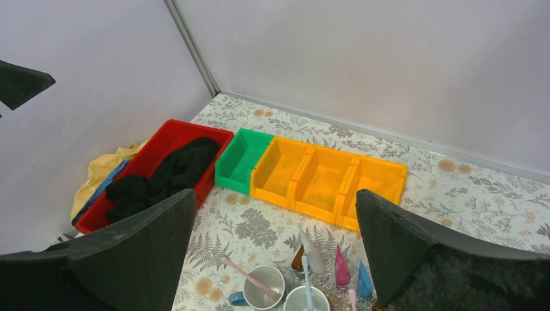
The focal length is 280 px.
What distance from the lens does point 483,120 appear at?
2.102ft

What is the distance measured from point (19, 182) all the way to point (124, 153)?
26.3cm

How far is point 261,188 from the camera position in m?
0.793

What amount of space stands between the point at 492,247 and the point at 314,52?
0.757 meters

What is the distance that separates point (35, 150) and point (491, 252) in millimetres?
967

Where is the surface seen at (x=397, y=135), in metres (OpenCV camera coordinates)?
(0.351, -0.069, 0.817)

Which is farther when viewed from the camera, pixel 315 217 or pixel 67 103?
pixel 67 103

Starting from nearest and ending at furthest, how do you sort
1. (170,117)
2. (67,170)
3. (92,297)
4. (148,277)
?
(92,297) < (148,277) < (67,170) < (170,117)

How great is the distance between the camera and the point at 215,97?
3.760 feet

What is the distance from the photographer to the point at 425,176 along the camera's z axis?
2.354 ft

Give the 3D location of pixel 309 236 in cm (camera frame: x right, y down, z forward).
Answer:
(7.7, 19.0, 68.7)

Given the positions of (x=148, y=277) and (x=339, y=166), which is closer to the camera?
(x=148, y=277)

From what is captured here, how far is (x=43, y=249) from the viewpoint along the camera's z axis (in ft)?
2.728

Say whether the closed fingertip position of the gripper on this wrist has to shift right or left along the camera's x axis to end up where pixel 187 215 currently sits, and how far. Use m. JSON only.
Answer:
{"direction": "left", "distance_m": 0.042}

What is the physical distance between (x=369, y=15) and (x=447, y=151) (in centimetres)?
41.4

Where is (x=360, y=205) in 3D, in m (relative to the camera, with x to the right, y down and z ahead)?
(0.042, 0.023, 0.141)

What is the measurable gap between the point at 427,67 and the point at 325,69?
0.259m

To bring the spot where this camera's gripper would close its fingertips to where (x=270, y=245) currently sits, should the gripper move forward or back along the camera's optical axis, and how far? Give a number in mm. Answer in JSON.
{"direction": "forward", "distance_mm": 544}

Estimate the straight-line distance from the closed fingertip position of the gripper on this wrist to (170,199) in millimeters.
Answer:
53

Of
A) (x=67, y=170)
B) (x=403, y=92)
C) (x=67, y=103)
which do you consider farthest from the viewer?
(x=67, y=170)

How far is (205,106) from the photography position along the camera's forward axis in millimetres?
1176

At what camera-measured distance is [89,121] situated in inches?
32.40

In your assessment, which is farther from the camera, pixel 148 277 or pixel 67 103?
pixel 67 103

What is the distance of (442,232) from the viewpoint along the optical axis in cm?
8.5

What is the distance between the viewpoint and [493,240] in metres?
0.590

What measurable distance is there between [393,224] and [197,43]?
3.479 ft

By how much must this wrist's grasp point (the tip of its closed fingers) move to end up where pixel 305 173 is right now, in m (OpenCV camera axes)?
(0.074, 0.021, 0.582)
